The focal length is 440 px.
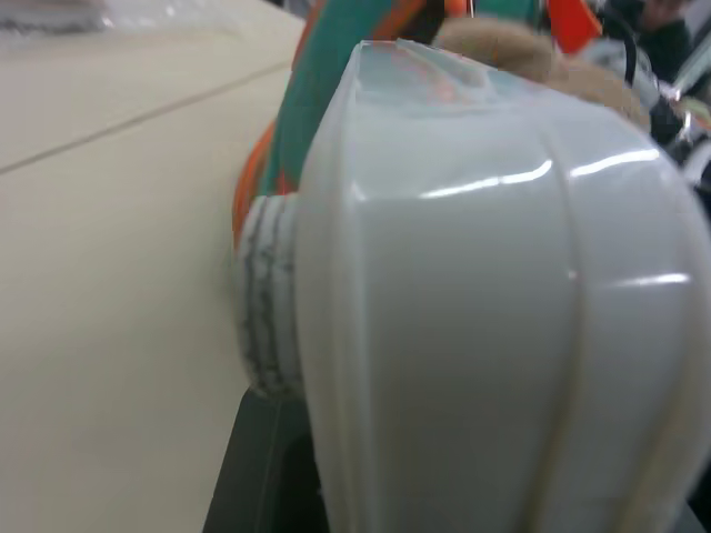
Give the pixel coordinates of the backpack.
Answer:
(318, 89)

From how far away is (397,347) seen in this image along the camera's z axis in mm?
53

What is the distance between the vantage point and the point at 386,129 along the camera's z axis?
0.070 metres

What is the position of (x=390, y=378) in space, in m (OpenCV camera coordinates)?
(0.004, 0.013, 0.053)

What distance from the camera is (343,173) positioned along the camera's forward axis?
0.200 ft

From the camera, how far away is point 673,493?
58 millimetres

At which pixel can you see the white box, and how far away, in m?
[479,322], 0.055 m

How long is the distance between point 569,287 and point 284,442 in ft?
0.147

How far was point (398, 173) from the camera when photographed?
0.062m

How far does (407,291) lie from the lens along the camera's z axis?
2.15 inches

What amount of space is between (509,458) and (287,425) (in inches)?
1.24

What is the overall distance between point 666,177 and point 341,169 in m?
0.048

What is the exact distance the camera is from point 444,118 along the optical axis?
0.073 metres

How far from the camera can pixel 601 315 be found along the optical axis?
0.181 feet

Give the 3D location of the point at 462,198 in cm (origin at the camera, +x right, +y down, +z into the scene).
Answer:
(1.5, -1.0, 6.0)
